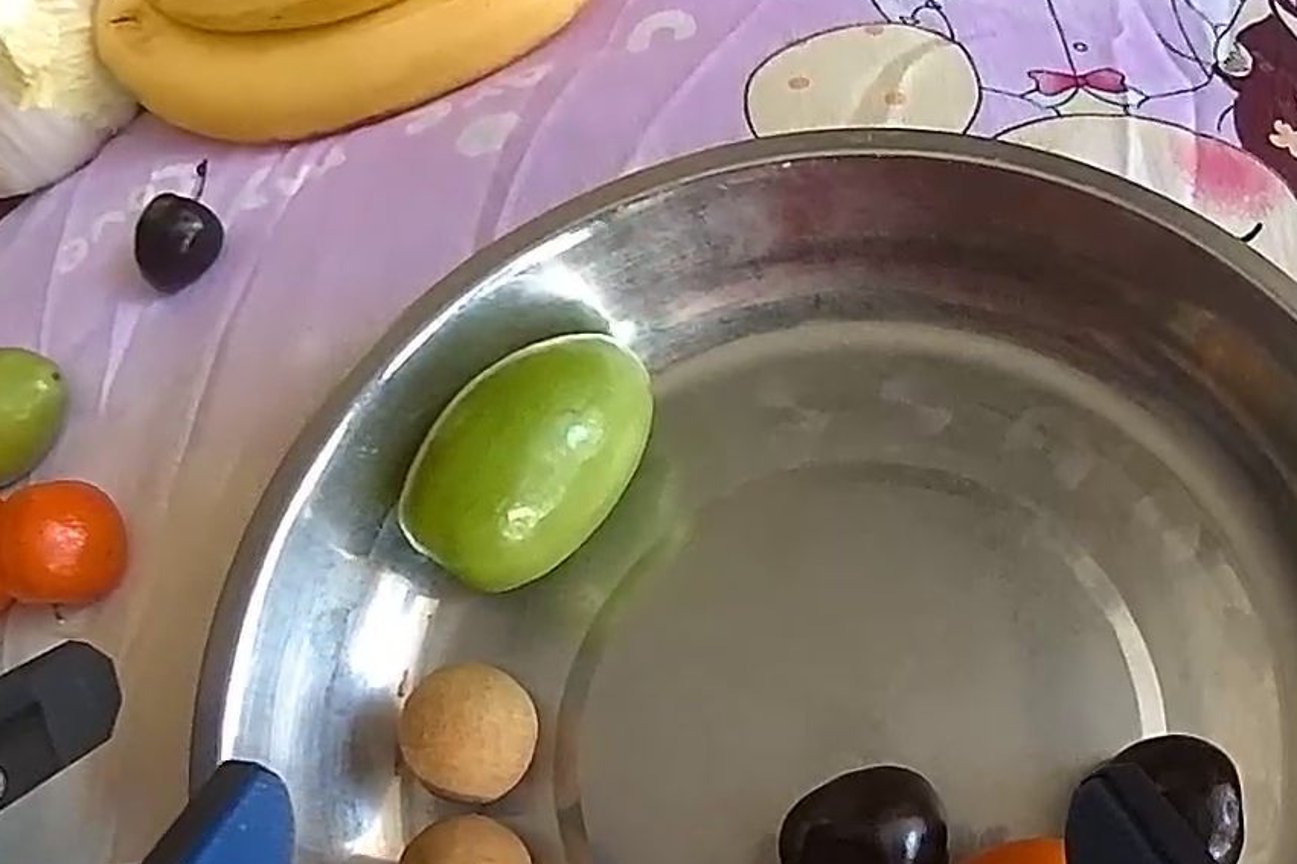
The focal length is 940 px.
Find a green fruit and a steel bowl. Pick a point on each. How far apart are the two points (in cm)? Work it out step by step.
Green fruit: at (531, 454), depth ≈ 16.7 cm
Steel bowl: at (1014, 474), depth ≈ 18.0 cm
Gap across the image ≈ 9.4 cm
Depth gap = 18.0 - 16.7 = 1.3 cm
Distance = sqrt(gap across the image^2 + depth gap^2) = sqrt(9.4^2 + 1.3^2) = 9.5 cm
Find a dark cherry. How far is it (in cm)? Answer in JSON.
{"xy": [1191, 770], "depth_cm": 12.9}
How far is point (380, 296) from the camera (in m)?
0.225
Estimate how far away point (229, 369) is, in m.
0.228
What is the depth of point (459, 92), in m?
0.264
